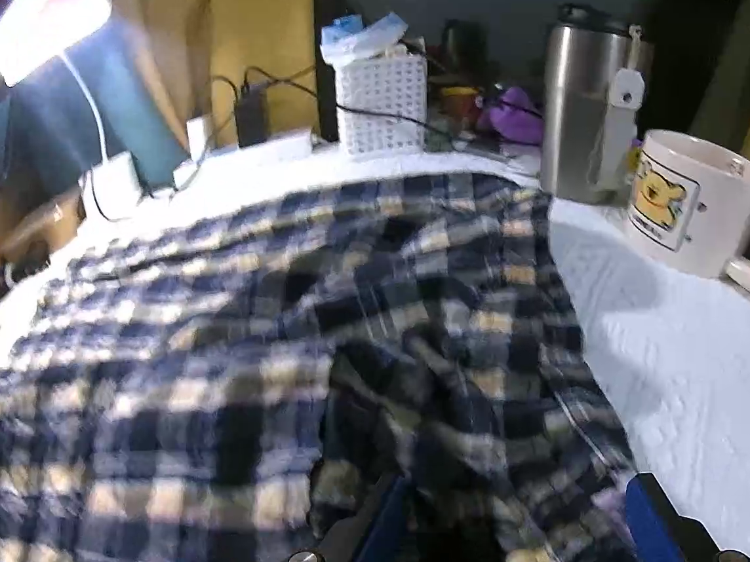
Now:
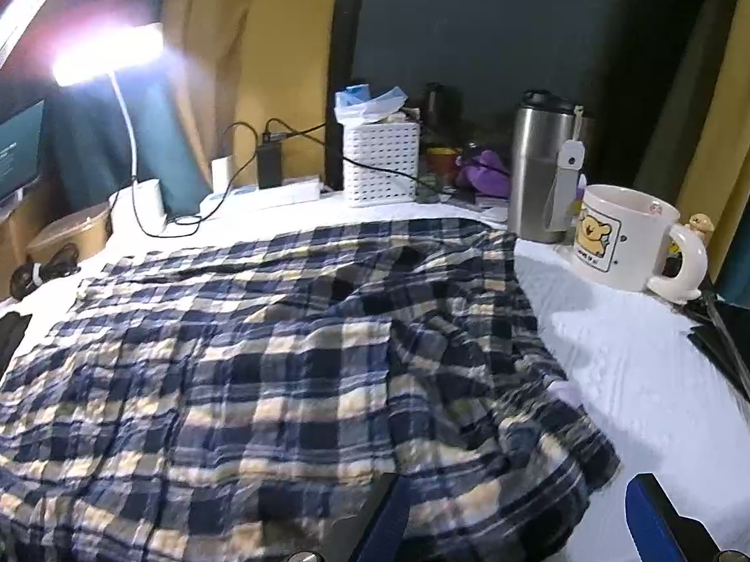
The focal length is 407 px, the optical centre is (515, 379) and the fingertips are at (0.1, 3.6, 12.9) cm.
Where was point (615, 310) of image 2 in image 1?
[690, 310]
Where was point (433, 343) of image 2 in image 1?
[413, 379]
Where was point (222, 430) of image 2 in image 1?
[124, 526]
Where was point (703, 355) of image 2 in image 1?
out of view
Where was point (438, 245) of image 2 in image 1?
[440, 211]
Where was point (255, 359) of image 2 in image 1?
[153, 421]
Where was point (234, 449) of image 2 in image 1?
out of view
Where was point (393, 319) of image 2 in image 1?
[348, 345]
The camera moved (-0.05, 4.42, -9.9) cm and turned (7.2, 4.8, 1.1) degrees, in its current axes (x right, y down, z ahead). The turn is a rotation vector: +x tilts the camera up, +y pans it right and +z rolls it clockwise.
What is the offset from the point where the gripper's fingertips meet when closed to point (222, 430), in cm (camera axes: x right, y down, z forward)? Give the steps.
In image 1: (124, 526)
Lens distortion: too large to triangulate
Depth by eye: about 16.9 cm
Right of the camera: about -15.2 cm
Down from the camera: about 2.6 cm
From the fingertips = (right, down, depth) - fingertips = (-15.2, 2.6, 16.9) - (0.1, 3.6, 12.9) = (-15.3, -1.0, 4.0) cm
Between the fingers? no
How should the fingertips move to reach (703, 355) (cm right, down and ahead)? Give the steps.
In image 1: out of view, so can't triangulate
Depth by eye: about 31.0 cm
Right of the camera: about 15.5 cm
Down from the camera: about -2.0 cm
From the fingertips = (right, down, depth) - fingertips = (15.5, -2.0, 31.0) - (0.1, 3.6, 12.9) = (15.4, -5.6, 18.1) cm
Between the fingers? no
